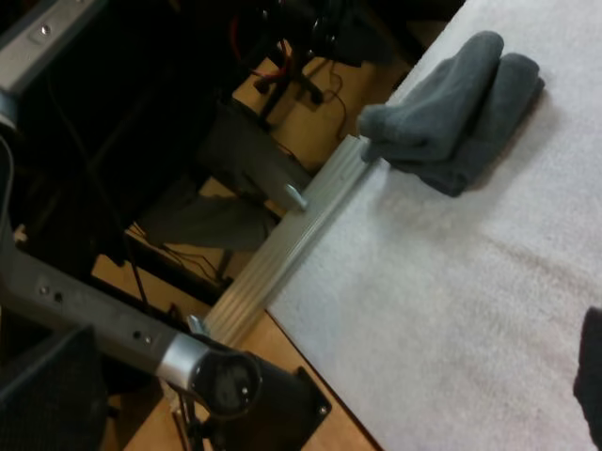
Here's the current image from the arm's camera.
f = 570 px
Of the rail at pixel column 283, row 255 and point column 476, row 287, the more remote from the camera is the rail at pixel column 283, row 255.
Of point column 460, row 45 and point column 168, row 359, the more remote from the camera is point column 460, row 45.
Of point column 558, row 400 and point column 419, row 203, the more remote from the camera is point column 419, row 203.
